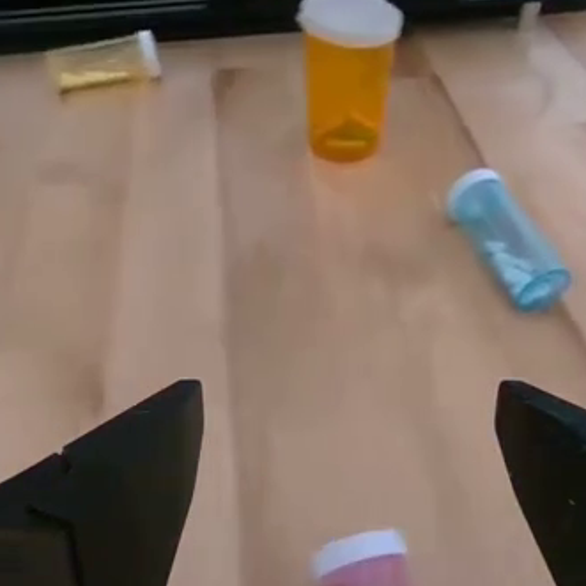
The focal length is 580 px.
Straight-line range from the fingertips to the cap seen at (351, 18): 20.9 cm.
The lateral shift required before the jaws line up with the pink vial is 0.4 cm right.
The axial distance from the jaws to the pink vial is 2.0 cm.
